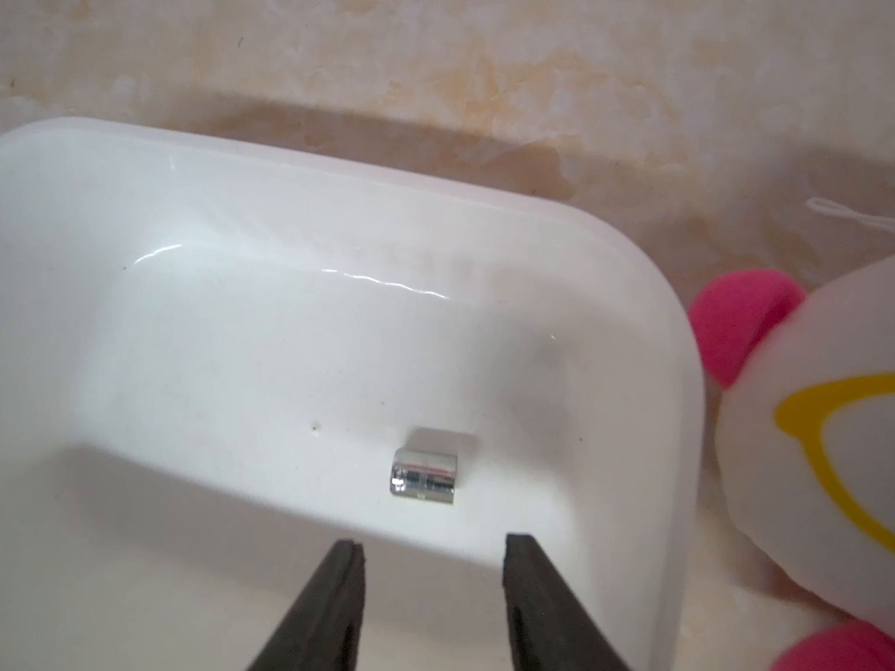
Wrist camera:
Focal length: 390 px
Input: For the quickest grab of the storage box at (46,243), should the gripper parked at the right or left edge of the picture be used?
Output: left
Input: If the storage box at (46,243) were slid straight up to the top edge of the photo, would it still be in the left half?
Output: yes
